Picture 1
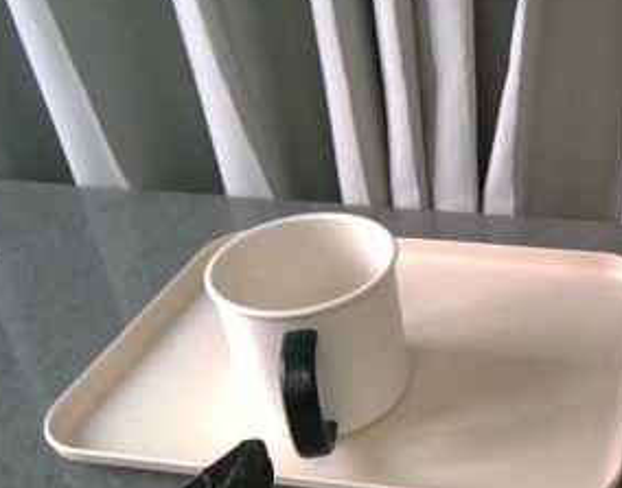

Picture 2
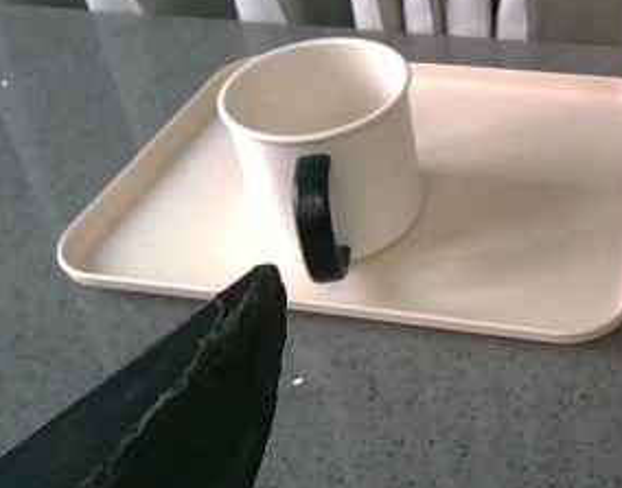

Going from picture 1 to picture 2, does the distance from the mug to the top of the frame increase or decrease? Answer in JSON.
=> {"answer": "decrease"}
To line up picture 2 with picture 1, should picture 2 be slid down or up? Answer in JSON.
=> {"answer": "down"}
